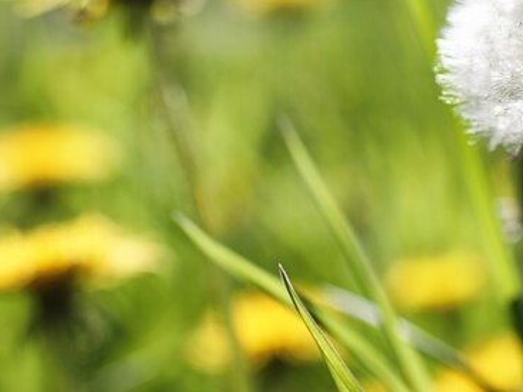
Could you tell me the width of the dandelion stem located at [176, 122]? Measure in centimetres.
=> I'd say 0.3 centimeters.
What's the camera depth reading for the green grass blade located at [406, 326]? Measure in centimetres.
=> 33.6 centimeters or so.
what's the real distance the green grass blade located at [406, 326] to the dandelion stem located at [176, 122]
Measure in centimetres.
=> approx 5.0 centimeters
